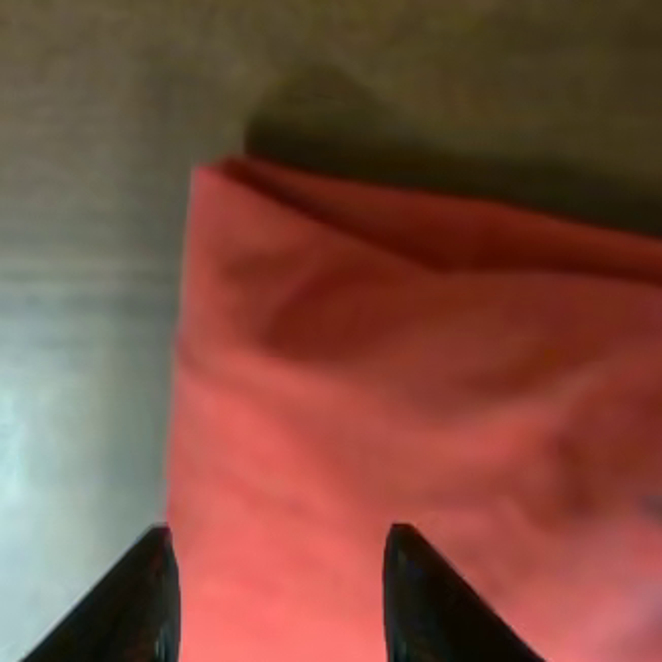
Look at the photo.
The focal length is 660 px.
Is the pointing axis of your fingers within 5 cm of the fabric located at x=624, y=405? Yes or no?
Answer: No.
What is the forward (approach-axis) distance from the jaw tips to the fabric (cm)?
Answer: 7.5
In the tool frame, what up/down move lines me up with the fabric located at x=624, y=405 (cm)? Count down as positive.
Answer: 2.2
